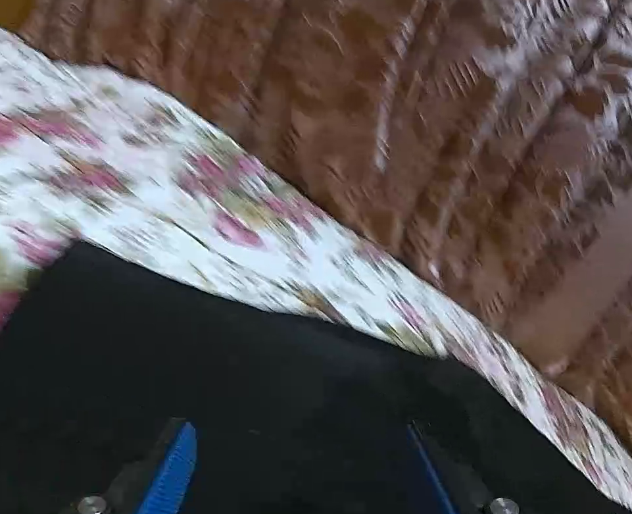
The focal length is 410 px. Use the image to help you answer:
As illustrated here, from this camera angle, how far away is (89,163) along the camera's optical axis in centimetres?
34.6

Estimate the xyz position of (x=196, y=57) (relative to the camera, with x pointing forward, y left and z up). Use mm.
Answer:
(544, 175, 309)

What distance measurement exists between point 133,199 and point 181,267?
101 mm

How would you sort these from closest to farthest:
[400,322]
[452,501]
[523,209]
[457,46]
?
[452,501] → [400,322] → [457,46] → [523,209]

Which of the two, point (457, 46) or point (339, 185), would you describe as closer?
point (457, 46)

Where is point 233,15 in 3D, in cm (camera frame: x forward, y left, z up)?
(50.4, 11.2, 35.6)

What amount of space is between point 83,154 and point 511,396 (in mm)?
575

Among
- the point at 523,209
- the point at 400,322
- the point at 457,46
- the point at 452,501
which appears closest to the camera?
the point at 452,501

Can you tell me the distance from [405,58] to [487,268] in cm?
34.6

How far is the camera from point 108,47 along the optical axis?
53.5 centimetres

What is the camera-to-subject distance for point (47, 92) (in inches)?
16.69

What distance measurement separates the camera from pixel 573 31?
1.433 feet

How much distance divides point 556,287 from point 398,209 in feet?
0.949

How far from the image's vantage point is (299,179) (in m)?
0.626

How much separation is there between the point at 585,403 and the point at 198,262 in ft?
2.743

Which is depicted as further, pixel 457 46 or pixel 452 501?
pixel 457 46

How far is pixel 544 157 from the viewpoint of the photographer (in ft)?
1.735

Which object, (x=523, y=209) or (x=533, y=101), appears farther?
(x=523, y=209)

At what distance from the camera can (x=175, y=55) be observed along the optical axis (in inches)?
21.32

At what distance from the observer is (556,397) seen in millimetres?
565

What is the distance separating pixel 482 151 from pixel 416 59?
0.164 metres

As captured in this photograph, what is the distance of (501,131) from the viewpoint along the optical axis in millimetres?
533

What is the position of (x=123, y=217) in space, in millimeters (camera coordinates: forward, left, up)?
(312, 160, 37)
